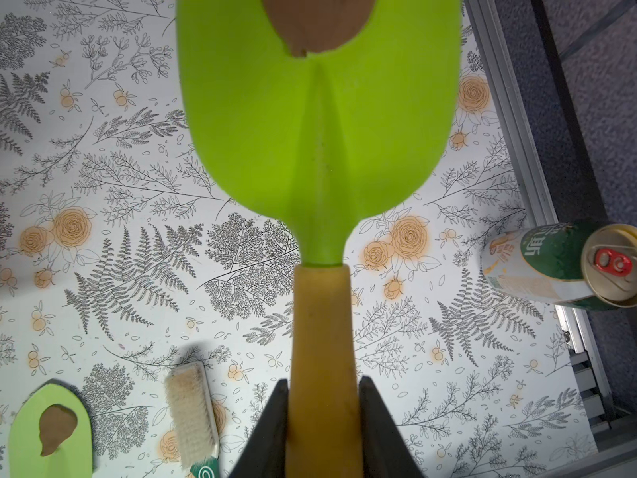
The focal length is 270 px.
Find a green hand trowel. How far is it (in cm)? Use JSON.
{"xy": [43, 424], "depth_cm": 26.8}
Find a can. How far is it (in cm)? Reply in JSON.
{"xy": [587, 264], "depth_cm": 18.4}
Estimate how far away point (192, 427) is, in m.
0.260
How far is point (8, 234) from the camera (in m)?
0.283
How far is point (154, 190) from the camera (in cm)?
29.0
